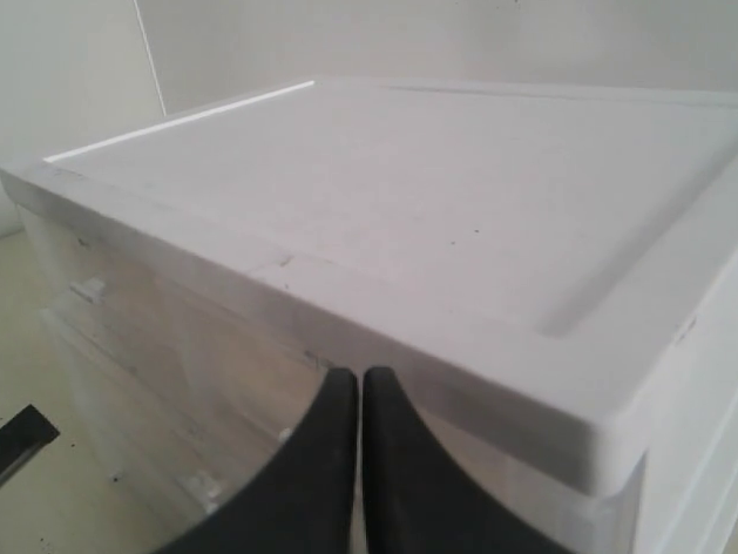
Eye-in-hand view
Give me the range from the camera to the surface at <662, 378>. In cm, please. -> Around 11.3 cm.
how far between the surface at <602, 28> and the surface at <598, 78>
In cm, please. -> Around 4.0 cm.
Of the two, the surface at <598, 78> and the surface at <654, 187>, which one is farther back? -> The surface at <598, 78>.
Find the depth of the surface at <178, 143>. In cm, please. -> Around 31.2 cm.
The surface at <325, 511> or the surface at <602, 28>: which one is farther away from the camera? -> The surface at <602, 28>.
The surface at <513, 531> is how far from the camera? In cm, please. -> Around 6.5 cm.
